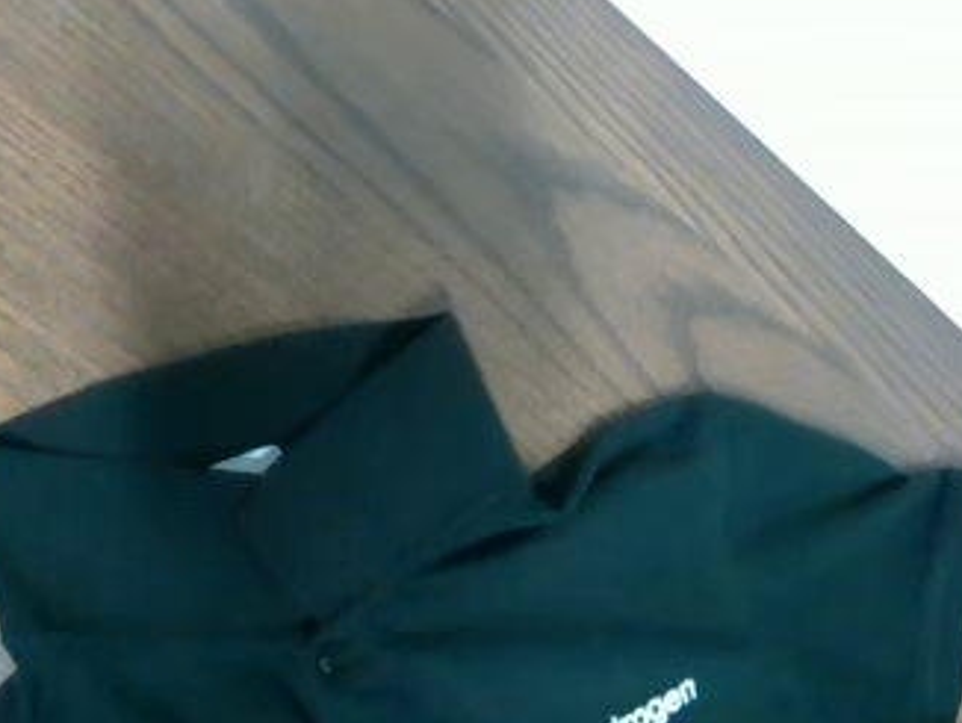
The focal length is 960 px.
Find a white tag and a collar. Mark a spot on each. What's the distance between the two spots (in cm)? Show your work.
White tag: at (252, 461), depth ≈ 35.0 cm
Collar: at (361, 396), depth ≈ 36.3 cm
Gap across the image ≈ 4.7 cm
Depth gap = 36.3 - 35.0 = 1.3 cm
Distance = √(gap across the image² + depth gap²) = √(4.7² + 1.3²) = 4.9 cm
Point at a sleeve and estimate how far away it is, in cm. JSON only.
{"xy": [860, 532], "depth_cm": 43.3}
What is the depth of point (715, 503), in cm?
40.3
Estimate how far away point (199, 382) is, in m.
0.344
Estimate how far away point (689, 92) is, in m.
0.433
